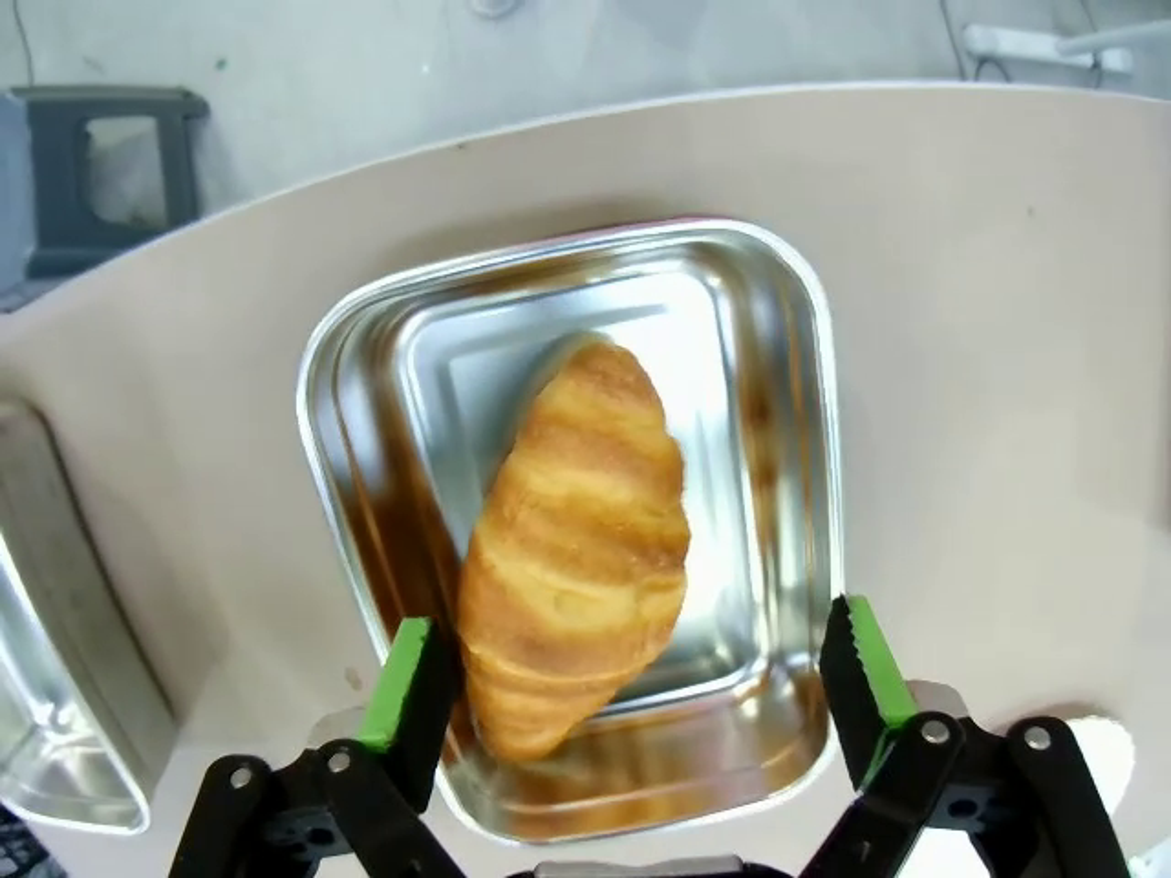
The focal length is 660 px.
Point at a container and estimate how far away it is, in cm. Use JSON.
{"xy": [805, 364], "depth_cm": 15.8}
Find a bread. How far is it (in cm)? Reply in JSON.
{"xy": [575, 542], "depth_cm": 17.5}
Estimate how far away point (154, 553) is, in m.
0.215
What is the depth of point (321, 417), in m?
0.152
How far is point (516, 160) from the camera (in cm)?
18.2
